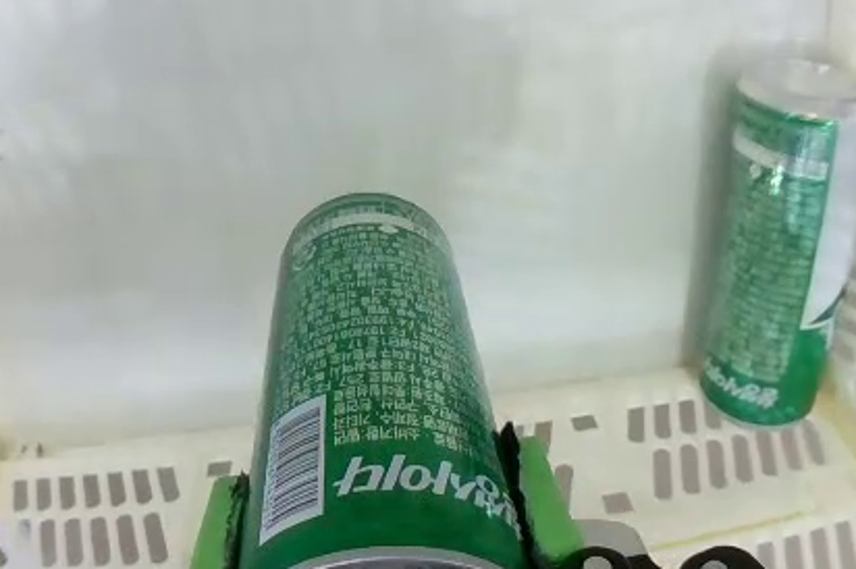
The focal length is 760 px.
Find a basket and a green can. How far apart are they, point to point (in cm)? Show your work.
Basket: pixel (312, 100), depth: about 24.4 cm
Green can: pixel (383, 391), depth: about 13.5 cm
Gap across the image: about 8.4 cm
Depth gap = 24.4 - 13.5 = 10.9 cm
Total distance = sqrt(gap across the image^2 + depth gap^2) = sqrt(8.4^2 + 10.9^2) = 13.8 cm
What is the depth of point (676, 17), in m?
0.229
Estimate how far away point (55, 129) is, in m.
0.244
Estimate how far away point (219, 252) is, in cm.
27.1
